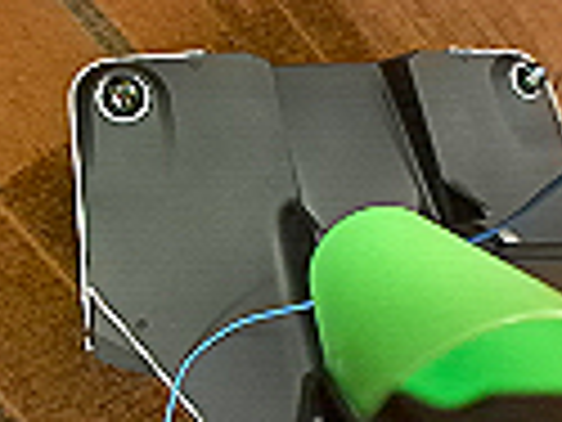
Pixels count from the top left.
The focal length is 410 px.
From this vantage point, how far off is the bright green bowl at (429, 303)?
118 mm
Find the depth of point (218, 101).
450 mm
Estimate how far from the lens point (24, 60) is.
653 mm
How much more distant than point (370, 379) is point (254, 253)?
305 mm
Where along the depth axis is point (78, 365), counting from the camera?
642 mm
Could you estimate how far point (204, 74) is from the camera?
450 mm
